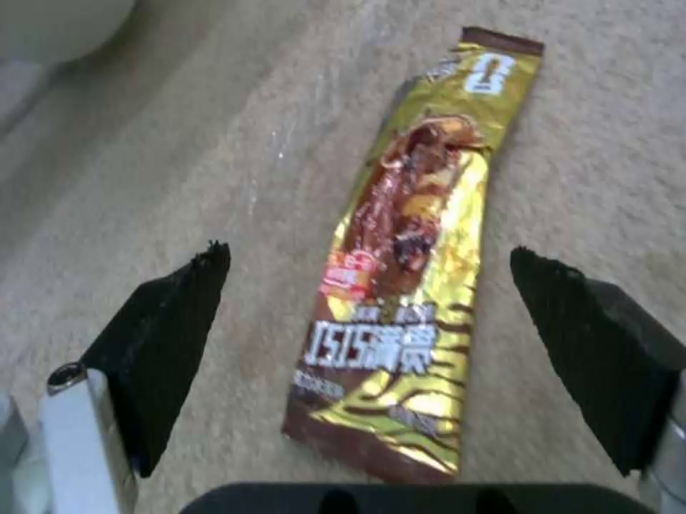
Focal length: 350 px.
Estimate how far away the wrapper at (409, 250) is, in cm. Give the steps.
True size ≈ 7.2 cm
Edge pixels: (334, 235), (480, 264)
Apparent size = √((480 − 334)² + (264 − 235)²) = 149 px
Distance from the camera = focal length × true size / apparent size = 350 × 7.2 / 149 = 16.9 cm
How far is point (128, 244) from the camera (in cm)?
23.8
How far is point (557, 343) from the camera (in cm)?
9.9
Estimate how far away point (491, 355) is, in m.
0.143
